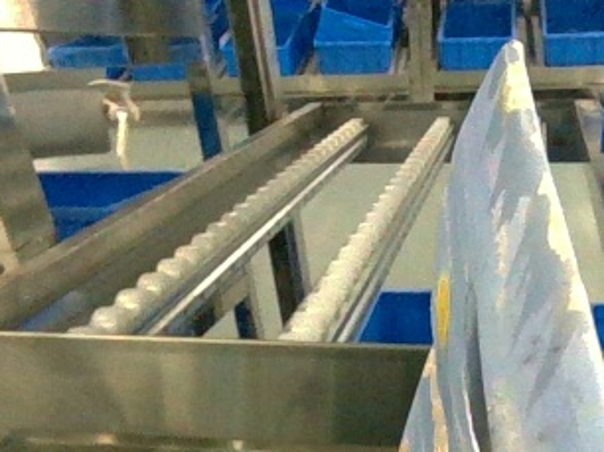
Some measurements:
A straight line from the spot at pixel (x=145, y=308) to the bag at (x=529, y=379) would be 23 in long.
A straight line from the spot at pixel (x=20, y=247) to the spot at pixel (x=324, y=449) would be 12 in long.
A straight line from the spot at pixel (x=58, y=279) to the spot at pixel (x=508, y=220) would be 23 in long.
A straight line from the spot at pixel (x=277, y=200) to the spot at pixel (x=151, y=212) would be 7 in long.
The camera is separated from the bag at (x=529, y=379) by 3 in.
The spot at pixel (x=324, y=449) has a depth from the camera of 19 in.
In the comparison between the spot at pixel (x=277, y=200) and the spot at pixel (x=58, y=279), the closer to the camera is the spot at pixel (x=58, y=279).
